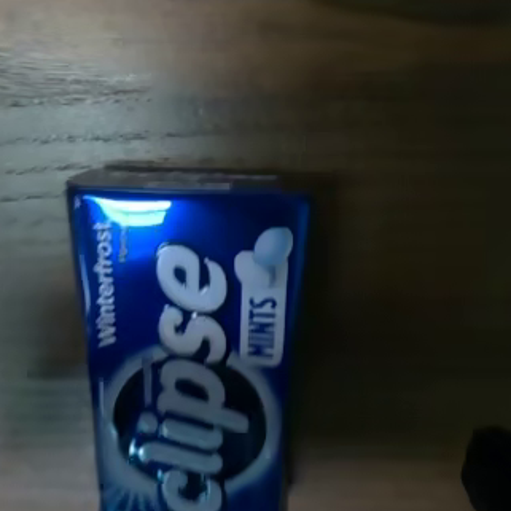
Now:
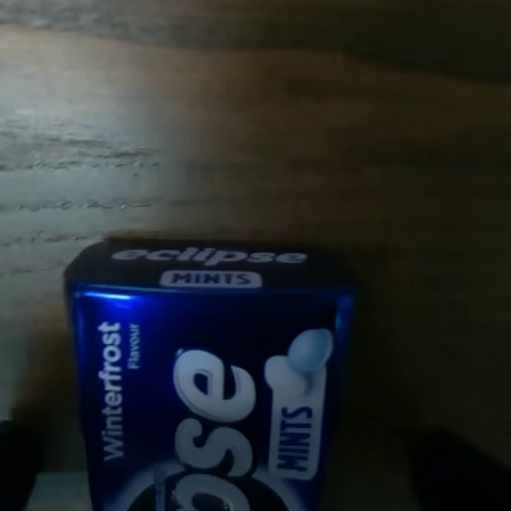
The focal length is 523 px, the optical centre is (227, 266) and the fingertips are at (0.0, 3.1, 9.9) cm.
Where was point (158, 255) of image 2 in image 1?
[147, 174]
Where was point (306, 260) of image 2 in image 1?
[276, 178]
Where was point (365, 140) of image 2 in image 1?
[329, 77]
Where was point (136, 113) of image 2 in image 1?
[130, 55]
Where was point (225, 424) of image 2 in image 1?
[202, 314]
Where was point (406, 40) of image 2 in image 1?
out of view
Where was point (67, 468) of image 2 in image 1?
[73, 377]
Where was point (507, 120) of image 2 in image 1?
[451, 57]
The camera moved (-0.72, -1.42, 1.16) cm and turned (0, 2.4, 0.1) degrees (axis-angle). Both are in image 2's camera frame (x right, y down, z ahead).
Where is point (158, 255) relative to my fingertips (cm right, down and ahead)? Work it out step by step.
Match in image 1: (147, 174)
Lens distortion: small
Without the rotation = (147, 174) rotated by (0, -2.4, -0.1) degrees = (124, 173)
Parallax in y = 173 - 255 = -82 px
Pixels from centre = 173 - 266 = -93 px
Depth = (focal length × move down - pixels from centre × move ahead) / parallax = (523 × (-1.42) - (-93) × 1.16) / (-82) = (-742.66 - (-107.88)) / (-82) = -634.78 / (-82) = 7.7 cm
Right of the camera = (x - centre x) × depth / focal length = (158 - 227) × 7.7 / 523 = -1.0 cm
Down from the camera = (y - centre y) × depth / focal length = (255 - 266) × 7.7 / 523 = -0.2 cm
Offset = (right, down, depth) - fingertips = (-1.0, -0.2, 7.7) - (0.0, 3.1, 9.9) = (-1.0, -3.3, -2.2) cm
Is that point where the fingertips would close? no
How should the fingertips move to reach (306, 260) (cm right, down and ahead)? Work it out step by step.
Match in image 1: (276, 178)
Lens distortion: small
Without the rotation = (276, 178) rotated by (0, -2.4, -0.1) degrees = (254, 178)
Parallax in y = 178 - 260 = -82 px
Pixels from centre = 178 - 266 = -88 px
Depth = (focal length × move down - pixels from centre × move ahead) / parallax = (523 × (-1.42) - (-88) × 1.16) / (-82) = (-742.66 - (-102.08)) / (-82) = -640.58 / (-82) = 7.8 cm
Right of the camera = (x - centre x) × depth / focal length = (306 - 227) × 7.8 / 523 = 1.2 cm
Down from the camera = (y - centre y) × depth / focal length = (260 - 266) × 7.8 / 523 = -0.1 cm
Offset = (right, down, depth) - fingertips = (1.2, -0.1, 7.8) - (0.0, 3.1, 9.9) = (1.2, -3.2, -2.1) cm
Is that point where the fingertips would close? no
